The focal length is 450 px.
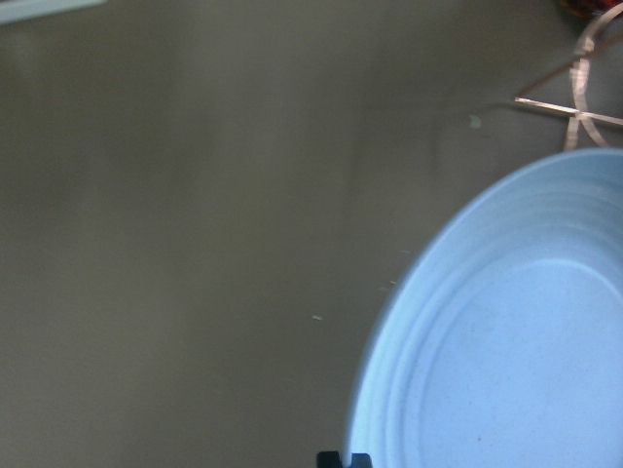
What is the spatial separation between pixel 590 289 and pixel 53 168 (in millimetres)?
299

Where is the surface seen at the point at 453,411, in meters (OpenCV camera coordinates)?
(0.059, 0.074, 0.190)

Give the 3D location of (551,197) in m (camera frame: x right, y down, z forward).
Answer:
(0.099, -0.016, 0.187)

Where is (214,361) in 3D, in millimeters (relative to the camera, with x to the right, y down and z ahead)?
(-60, 77, 279)

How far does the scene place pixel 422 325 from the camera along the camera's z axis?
7.13 inches

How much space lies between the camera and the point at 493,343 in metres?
0.195

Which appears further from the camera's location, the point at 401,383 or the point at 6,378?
the point at 6,378

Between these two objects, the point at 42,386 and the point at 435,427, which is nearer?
the point at 435,427

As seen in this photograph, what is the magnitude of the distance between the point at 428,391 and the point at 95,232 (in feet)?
0.688

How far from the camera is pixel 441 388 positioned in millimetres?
189

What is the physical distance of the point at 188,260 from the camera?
11.09 inches

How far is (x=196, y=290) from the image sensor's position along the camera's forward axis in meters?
0.281

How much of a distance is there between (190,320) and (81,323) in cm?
6.3

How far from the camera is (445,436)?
189 mm

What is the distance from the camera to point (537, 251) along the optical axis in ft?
0.654

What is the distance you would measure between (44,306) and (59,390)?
0.050 m

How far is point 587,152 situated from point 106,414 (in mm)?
283

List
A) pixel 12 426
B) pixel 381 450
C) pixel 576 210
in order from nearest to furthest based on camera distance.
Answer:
pixel 381 450
pixel 576 210
pixel 12 426

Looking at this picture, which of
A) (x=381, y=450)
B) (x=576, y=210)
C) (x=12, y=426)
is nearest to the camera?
(x=381, y=450)

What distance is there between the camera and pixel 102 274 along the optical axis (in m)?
0.273

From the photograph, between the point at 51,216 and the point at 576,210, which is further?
the point at 51,216

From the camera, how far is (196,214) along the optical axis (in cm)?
28.6

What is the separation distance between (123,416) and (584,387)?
0.815 feet
